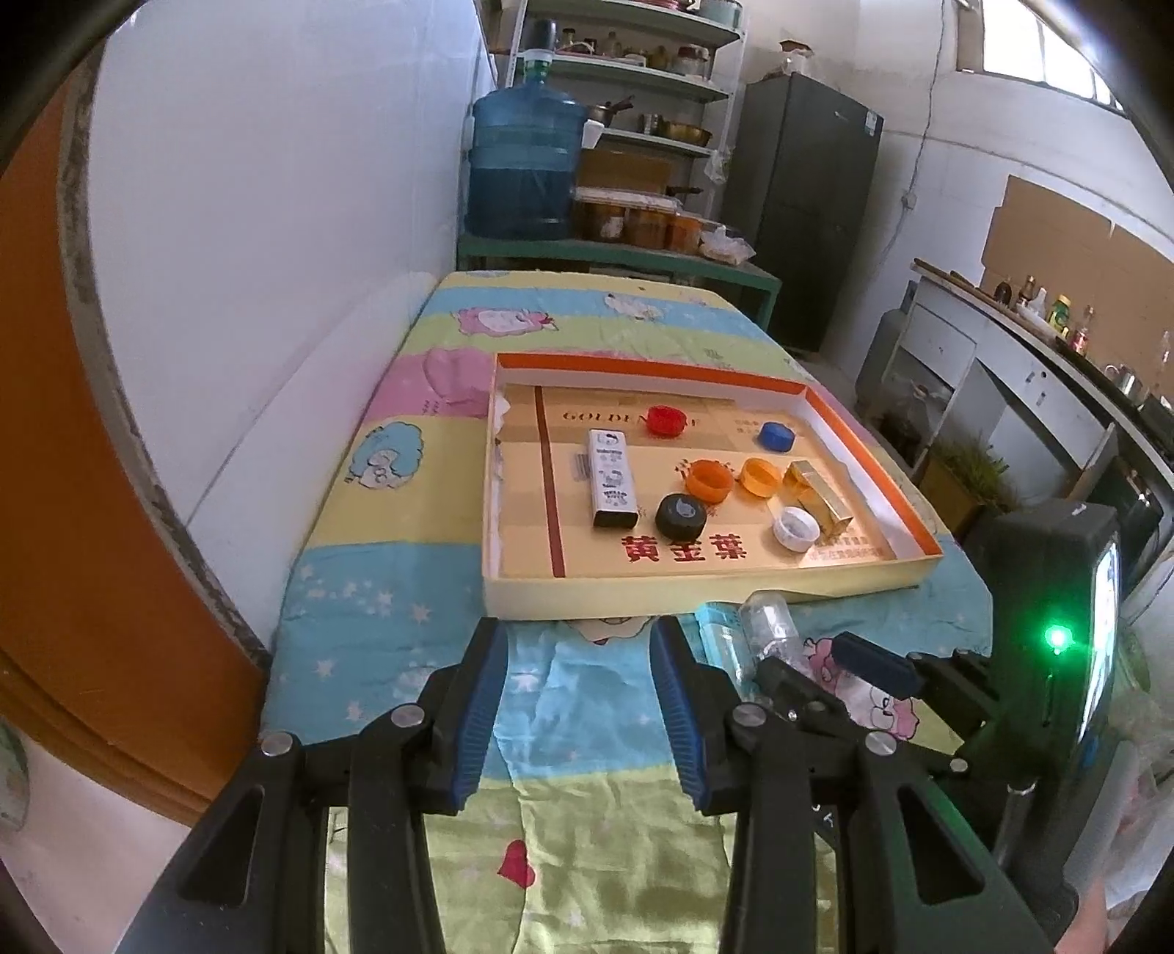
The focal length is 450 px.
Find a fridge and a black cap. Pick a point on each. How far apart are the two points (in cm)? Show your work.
Fridge: pixel (805, 157), depth: about 134.9 cm
Black cap: pixel (679, 514), depth: about 25.8 cm
Offset across the image: about 184.7 cm
Depth offset = 134.9 - 25.8 = 109.1 cm
Total distance = sqrt(offset across the image^2 + depth offset^2) = sqrt(184.7^2 + 109.1^2) = 214.5 cm
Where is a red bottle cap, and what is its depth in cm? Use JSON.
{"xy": [666, 422], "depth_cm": 33.2}
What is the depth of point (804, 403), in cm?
39.6
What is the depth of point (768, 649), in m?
0.194
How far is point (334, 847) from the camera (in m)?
0.116
